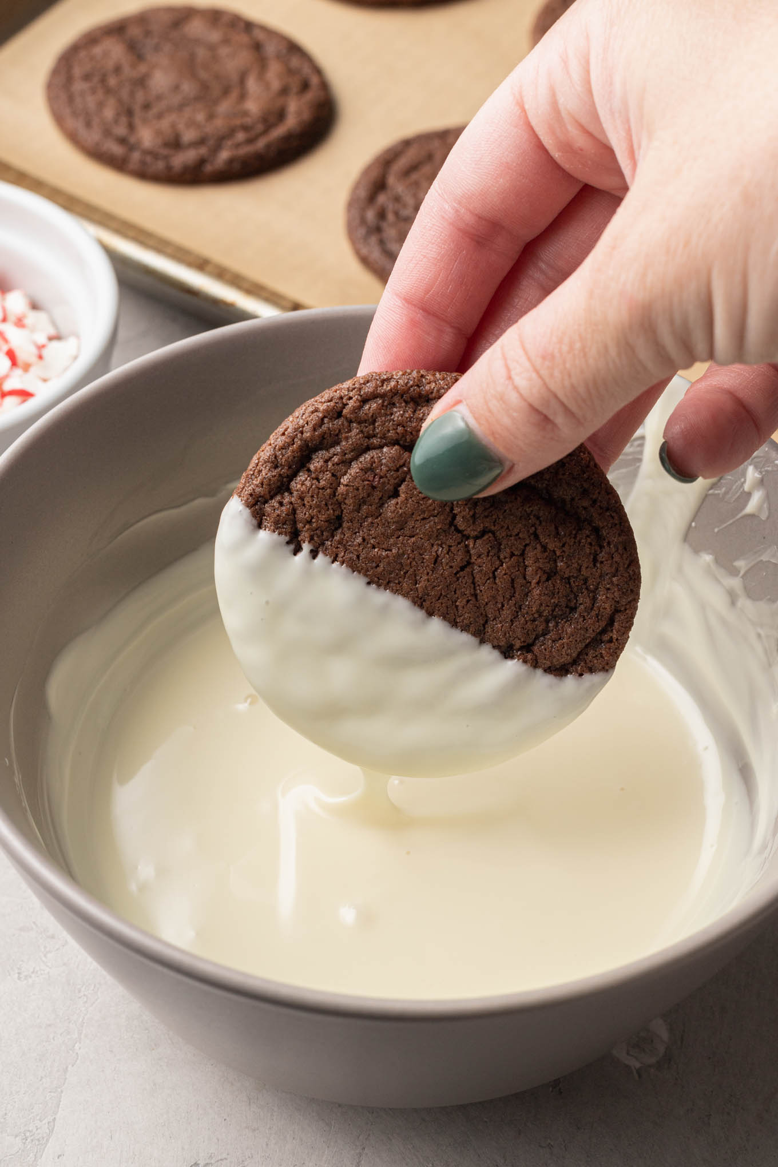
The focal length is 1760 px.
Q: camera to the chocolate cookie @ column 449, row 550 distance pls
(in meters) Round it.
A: About 0.30 m.
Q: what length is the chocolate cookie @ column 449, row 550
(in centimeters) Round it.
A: About 7 cm.
